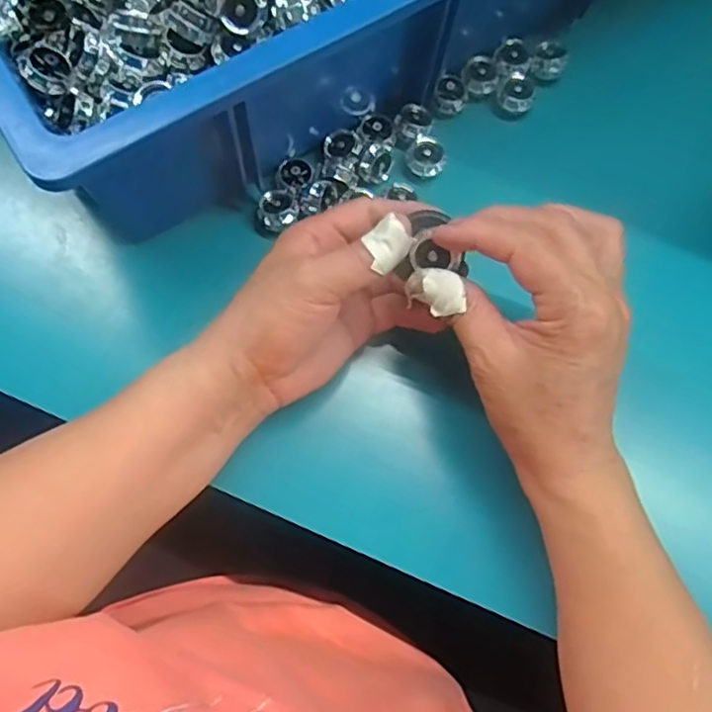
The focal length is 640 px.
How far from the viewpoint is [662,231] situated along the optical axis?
0.447m

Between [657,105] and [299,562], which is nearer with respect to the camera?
[657,105]

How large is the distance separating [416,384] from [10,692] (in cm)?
23.7

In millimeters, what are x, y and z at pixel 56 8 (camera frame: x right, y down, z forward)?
(-160, -186, 343)

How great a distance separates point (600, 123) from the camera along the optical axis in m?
0.434

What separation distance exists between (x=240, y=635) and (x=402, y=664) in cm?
11.6

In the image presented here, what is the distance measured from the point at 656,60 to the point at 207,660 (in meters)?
0.461

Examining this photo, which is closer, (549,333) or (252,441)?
(549,333)

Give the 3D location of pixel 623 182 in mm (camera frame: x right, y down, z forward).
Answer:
(185, -120, 443)

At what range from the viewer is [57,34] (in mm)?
345

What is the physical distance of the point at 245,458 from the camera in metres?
0.339

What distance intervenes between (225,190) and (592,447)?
24.9 cm

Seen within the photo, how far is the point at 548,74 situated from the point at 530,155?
52 millimetres

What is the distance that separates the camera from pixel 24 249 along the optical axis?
0.378 metres

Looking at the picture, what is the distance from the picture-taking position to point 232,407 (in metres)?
0.310

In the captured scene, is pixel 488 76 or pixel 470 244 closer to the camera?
pixel 470 244

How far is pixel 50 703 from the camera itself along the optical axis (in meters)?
0.205

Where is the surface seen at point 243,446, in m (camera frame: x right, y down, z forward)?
(-0.060, 0.048, 0.341)

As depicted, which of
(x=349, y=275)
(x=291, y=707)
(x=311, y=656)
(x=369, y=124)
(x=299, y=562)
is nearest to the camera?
(x=291, y=707)

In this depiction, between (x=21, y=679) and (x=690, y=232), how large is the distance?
45.4 centimetres

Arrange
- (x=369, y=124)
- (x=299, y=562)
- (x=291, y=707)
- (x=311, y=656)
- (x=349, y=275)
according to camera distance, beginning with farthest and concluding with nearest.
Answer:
(x=299, y=562)
(x=369, y=124)
(x=311, y=656)
(x=349, y=275)
(x=291, y=707)

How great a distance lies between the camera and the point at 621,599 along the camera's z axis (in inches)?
10.65

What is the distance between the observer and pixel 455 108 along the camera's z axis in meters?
0.419
